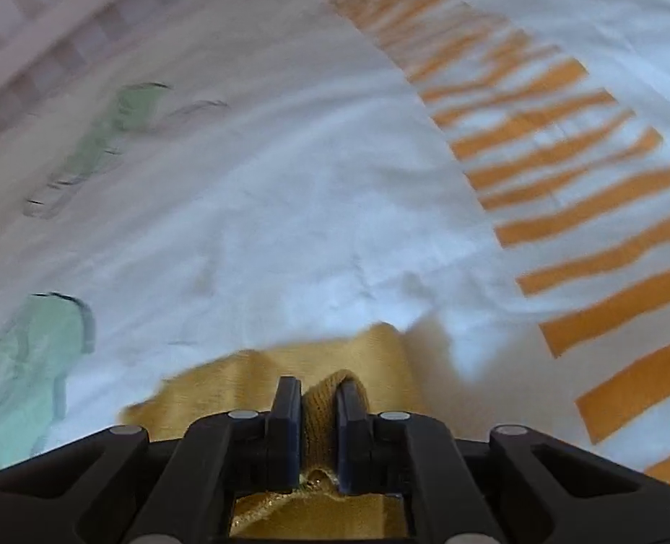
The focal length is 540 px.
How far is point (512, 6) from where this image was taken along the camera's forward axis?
1.228ft

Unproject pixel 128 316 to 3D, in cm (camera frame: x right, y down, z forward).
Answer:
(-13.0, 2.8, 32.4)

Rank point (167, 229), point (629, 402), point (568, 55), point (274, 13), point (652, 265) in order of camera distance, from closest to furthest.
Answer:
point (629, 402) → point (652, 265) → point (568, 55) → point (167, 229) → point (274, 13)

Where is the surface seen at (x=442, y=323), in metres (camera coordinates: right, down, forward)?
(0.040, 0.019, 0.197)

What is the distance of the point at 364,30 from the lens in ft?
1.60

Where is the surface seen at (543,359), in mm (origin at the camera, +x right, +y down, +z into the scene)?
(67, 28, 162)

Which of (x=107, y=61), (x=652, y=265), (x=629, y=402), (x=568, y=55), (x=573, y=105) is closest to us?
(x=629, y=402)

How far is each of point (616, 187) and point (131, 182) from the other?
44.1cm

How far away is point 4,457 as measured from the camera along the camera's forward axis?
0.29 meters

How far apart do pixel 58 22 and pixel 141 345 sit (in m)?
0.84

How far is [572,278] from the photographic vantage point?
17.9 cm

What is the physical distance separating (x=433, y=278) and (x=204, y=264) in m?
0.16

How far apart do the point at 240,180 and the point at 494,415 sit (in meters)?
0.27

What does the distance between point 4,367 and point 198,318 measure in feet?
0.77

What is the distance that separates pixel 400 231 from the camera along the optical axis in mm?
248

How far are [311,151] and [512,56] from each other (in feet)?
0.48

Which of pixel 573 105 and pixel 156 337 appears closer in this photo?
pixel 573 105

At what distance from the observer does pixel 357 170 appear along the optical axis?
300 millimetres

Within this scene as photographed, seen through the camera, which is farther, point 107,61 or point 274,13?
point 107,61

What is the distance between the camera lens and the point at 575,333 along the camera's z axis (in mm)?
160

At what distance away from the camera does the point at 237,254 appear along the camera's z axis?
0.31m

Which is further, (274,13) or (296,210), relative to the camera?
(274,13)

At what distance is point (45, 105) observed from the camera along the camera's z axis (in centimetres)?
87.9
